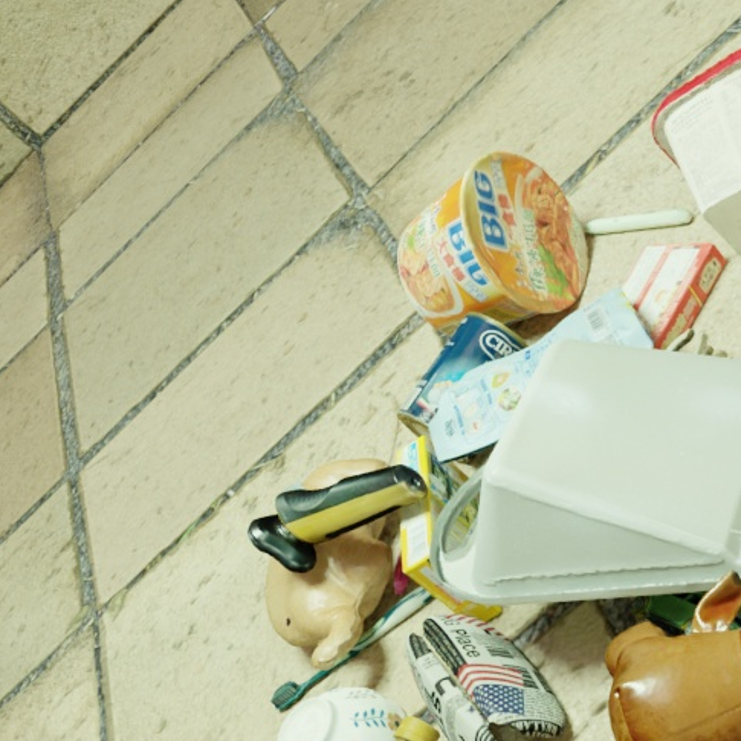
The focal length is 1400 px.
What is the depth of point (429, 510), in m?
1.084
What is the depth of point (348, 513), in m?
1.067
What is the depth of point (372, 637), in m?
1.149
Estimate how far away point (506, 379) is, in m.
1.091
